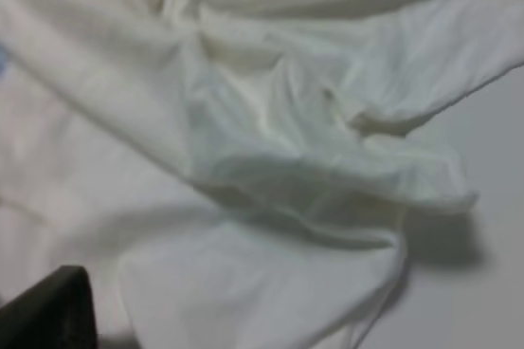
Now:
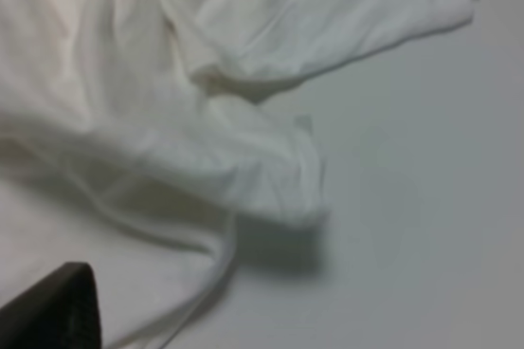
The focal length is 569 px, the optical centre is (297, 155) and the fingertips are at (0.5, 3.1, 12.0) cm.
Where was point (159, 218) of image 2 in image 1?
[348, 224]
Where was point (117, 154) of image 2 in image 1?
[318, 170]
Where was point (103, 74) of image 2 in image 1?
[296, 125]
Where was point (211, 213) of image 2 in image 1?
[386, 215]
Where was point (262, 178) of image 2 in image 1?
[420, 176]
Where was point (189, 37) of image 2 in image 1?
[343, 98]
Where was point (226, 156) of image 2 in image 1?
[390, 163]
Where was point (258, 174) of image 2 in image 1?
[416, 174]
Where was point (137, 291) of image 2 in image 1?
[340, 285]
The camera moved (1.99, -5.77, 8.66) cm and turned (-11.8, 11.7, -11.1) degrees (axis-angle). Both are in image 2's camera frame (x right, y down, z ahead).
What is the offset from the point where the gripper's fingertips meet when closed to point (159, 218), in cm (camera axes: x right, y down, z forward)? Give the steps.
Same point in image 1: (348, 224)
Lens distortion: small
With the camera's turn undone = (348, 224) rotated by (11.8, -11.7, 11.1) degrees = (229, 104)
Disparity in y = 104 − 218 = -114 px
Pixels from centre = 104 − 155 = -51 px
Depth = (focal length × move down − pixels from centre × move ahead) ÷ disparity = (569 × (-5.77) − (-51) × 8.66) ÷ (-114) = (-3283.13 − (-441.66)) ÷ (-114) = -2841.47 ÷ (-114) = 24.9 cm
Right of the camera = (x − centre x) × depth ÷ focal length = (159 − 297) × 24.9 ÷ 569 = -6.0 cm
Down from the camera = (y − centre y) × depth ÷ focal length = (218 − 155) × 24.9 ÷ 569 = 2.8 cm
Offset = (right, down, depth) − fingertips = (-6.0, 2.8, 24.9) − (0.5, 3.1, 12.0) = (-6.5, -0.3, 12.9) cm
Would the fingertips close on that exact spot? no
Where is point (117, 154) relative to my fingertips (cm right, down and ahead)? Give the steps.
Same point in image 1: (318, 170)
Lens distortion: small
With the camera's turn undone = (318, 170) rotated by (11.8, -11.7, 11.1) degrees = (209, 44)
Disparity in y = 44 − 154 = -110 px
Pixels from centre = 44 − 155 = -111 px
Depth = (focal length × move down − pixels from centre × move ahead) ÷ disparity = (569 × (-5.77) − (-111) × 8.66) ÷ (-110) = (-3283.13 − (-961.26)) ÷ (-110) = -2321.87 ÷ (-110) = 21.1 cm
Right of the camera = (x − centre x) × depth ÷ focal length = (117 − 297) × 21.1 ÷ 569 = -6.7 cm
Down from the camera = (y − centre y) × depth ÷ focal length = (154 − 155) × 21.1 ÷ 569 = 0.0 cm
Offset = (right, down, depth) − fingertips = (-6.7, 0.0, 21.1) − (0.5, 3.1, 12.0) = (-7.2, -3.1, 9.1) cm
Would the fingertips close on that exact spot? no
